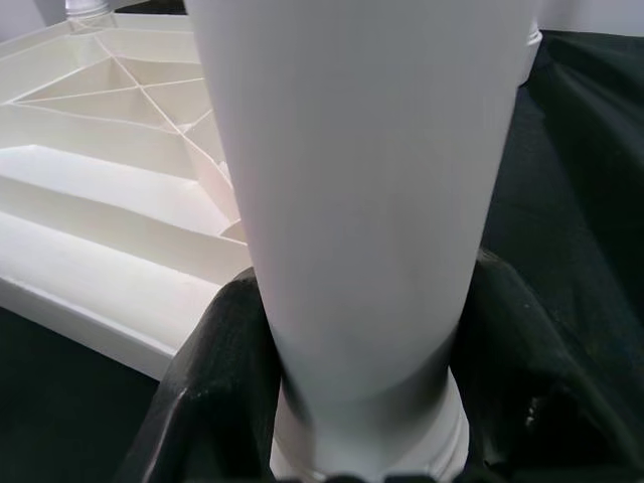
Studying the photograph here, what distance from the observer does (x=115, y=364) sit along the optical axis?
6.65 inches

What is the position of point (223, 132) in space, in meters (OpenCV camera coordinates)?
(-0.013, -0.014, 0.055)

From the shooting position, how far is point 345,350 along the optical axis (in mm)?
61

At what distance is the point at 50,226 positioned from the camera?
21.6 centimetres

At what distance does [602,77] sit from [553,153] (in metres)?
0.174

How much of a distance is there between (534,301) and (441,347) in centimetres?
1.6

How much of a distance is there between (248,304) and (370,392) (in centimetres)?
2.5

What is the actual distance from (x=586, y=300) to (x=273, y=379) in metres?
0.175

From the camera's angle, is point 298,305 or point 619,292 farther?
point 619,292

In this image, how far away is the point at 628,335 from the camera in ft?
0.568

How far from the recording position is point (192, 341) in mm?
62

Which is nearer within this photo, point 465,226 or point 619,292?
point 465,226

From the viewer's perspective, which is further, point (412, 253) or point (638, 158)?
point (638, 158)

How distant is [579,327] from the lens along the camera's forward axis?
0.175 m

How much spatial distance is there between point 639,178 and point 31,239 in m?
0.357

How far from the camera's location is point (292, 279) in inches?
2.26

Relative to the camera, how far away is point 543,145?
293mm

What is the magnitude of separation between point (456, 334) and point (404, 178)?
0.032m

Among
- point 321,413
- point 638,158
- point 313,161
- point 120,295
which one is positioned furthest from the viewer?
point 638,158

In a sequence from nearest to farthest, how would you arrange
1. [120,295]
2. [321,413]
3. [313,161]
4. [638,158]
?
[313,161] → [321,413] → [120,295] → [638,158]

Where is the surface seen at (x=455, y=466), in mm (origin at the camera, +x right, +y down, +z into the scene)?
(27, 46, 82)

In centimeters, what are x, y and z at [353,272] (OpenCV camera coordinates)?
(0.4, 0.5, 5.5)

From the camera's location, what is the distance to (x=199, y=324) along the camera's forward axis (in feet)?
0.214
